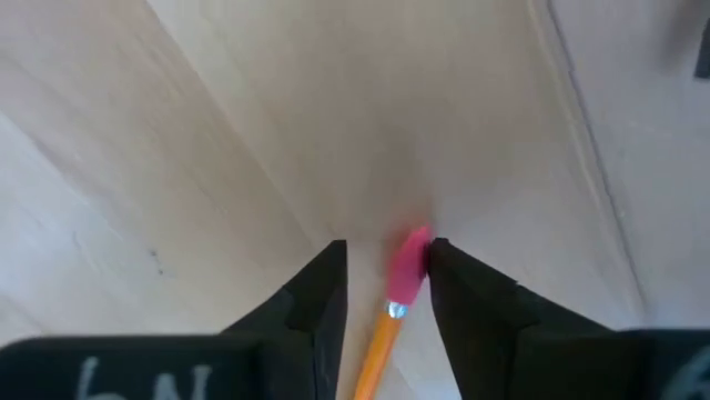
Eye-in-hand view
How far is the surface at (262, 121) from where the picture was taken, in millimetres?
100 millimetres
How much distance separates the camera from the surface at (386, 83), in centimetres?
9.9 centimetres
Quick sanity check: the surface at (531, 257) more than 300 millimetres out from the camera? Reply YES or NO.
NO
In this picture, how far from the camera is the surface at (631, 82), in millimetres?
103 millimetres
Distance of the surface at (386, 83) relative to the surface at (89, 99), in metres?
0.079 metres
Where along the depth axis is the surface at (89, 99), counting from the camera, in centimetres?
9.4 centimetres
